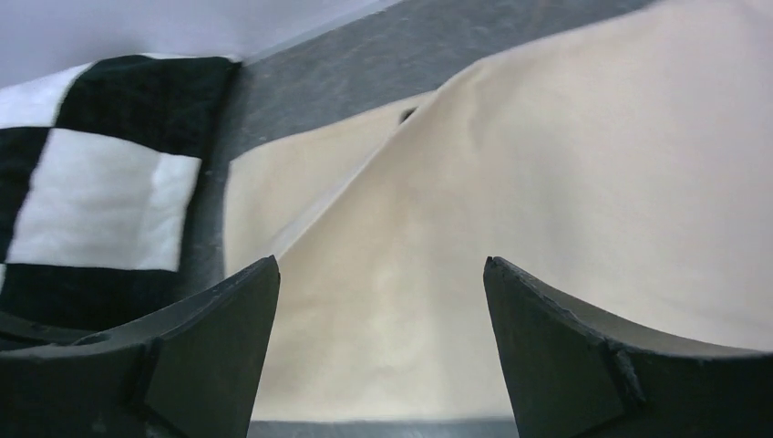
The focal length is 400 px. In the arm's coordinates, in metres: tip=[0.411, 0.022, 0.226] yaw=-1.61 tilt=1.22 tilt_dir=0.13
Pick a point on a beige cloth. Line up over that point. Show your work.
Beige cloth: at (578, 161)
Spot straight below the gripper: (489, 306)
Error right in the image ≈ 0.084 m
Error up in the image ≈ 0.117 m
Image right, in the arm's axes = (cos(yaw), sin(yaw)) = (cos(-1.61), sin(-1.61)) = (-0.039, -0.999)
Image up, in the arm's axes = (-sin(yaw), cos(yaw)) = (0.999, -0.039)
Move = error right × image right + error up × image up = 0.084 × (-0.039, -0.999) + 0.117 × (0.999, -0.039) = (0.114, -0.088) m
Target = tip + move = (0.411, 0.022) + (0.114, -0.088) = (0.525, -0.066) m
Distance to move = √(0.114² + (-0.088)²) = 0.144 m
Lined up already (within 0.02 m)? 0.144 ≥ 0.02, so no
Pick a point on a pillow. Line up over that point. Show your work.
Pillow: at (108, 123)
Spot straight below the gripper: (489, 306)
Error right in the image ≈ -0.370 m
Error up in the image ≈ 0.199 m
Image right, in the arm's axes = (cos(yaw), sin(yaw)) = (cos(-1.61), sin(-1.61)) = (-0.039, -0.999)
Image up, in the arm's axes = (-sin(yaw), cos(yaw)) = (0.999, -0.039)
Move = error right × image right + error up × image up = -0.370 × (-0.039, -0.999) + 0.199 × (0.999, -0.039) = (0.213, 0.362) m
Target = tip + move = (0.411, 0.022) + (0.213, 0.362) = (0.624, 0.384) m
Distance to move = √(0.213² + 0.362²) = 0.420 m
Lined up already (within 0.02 m)? 0.420 ≥ 0.02, so no
